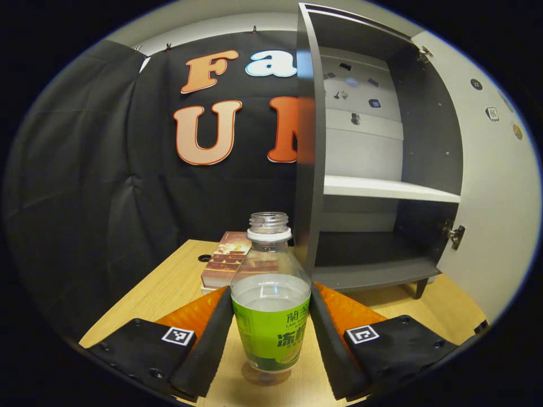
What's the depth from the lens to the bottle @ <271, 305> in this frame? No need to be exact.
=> 10cm
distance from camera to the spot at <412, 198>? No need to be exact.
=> 24cm
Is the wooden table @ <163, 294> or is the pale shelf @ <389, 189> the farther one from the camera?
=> The wooden table
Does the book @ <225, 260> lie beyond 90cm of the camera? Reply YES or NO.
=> NO
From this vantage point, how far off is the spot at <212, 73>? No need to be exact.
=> 60cm
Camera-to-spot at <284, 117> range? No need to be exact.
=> 62cm
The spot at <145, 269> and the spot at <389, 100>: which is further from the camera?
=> The spot at <145, 269>
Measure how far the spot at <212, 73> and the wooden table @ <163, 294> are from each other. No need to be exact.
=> 101cm
